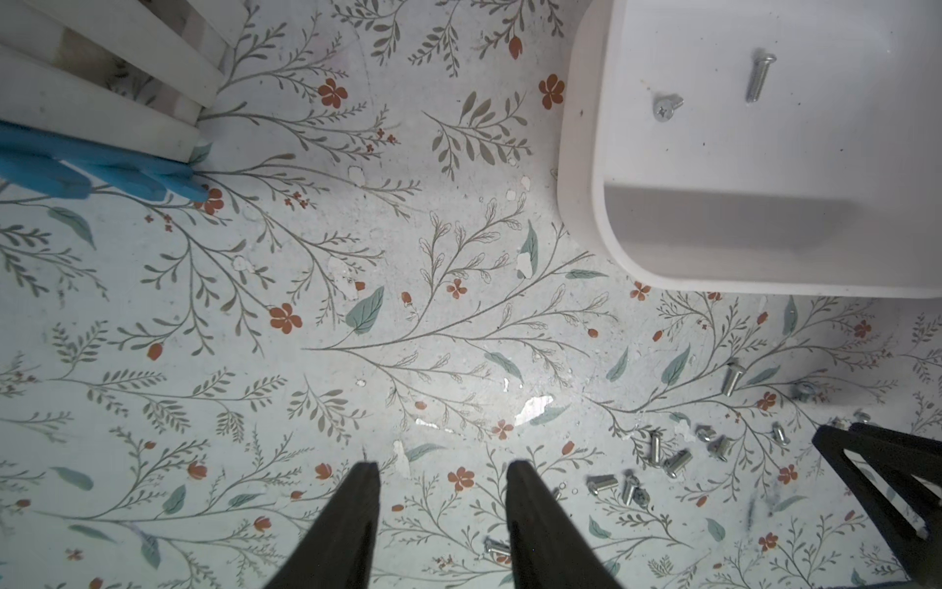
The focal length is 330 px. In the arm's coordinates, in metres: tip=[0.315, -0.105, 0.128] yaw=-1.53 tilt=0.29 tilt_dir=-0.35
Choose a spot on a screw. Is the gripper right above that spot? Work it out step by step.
Screw: pixel (760, 68)
Spot straight below the gripper: (430, 333)
Offset right in the image ≈ 0.201 m
Offset up in the image ≈ 0.152 m
Image right, in the arm's axes = (cos(yaw), sin(yaw)) = (cos(-1.53), sin(-1.53)) = (0.041, -0.999)
Image up, in the arm's axes = (-sin(yaw), cos(yaw)) = (0.999, 0.041)
Move = offset right * image right + offset up * image up = 0.201 * (0.041, -0.999) + 0.152 * (0.999, 0.041) = (0.160, -0.195) m
Goal = tip + move = (0.315, -0.105) + (0.160, -0.195) = (0.475, -0.300) m
Distance to move = sqrt(0.160^2 + (-0.195)^2) = 0.252 m
Lined up (within 0.02 m)? 0.252 >= 0.02, so no
